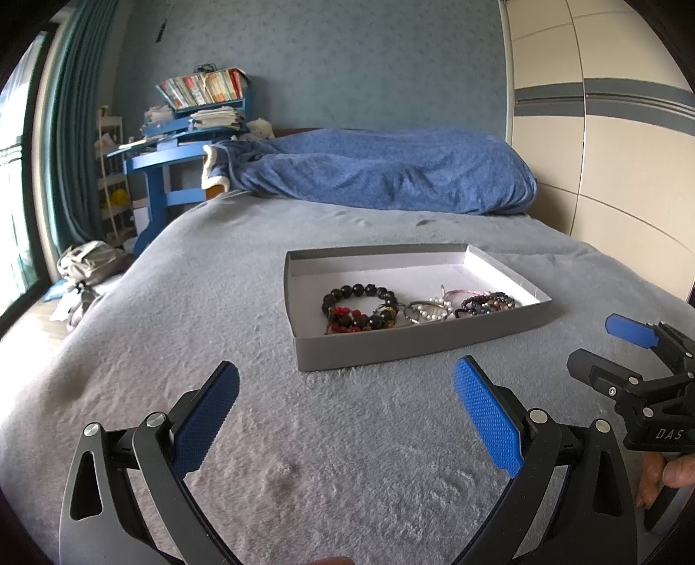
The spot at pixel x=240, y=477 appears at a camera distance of 12 centimeters.
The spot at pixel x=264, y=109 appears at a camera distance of 140 centimeters.
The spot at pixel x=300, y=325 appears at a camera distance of 26 centimeters.
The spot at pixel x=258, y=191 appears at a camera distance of 91 centimeters.
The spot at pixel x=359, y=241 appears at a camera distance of 51 centimeters.
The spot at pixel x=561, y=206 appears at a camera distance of 122 centimeters.
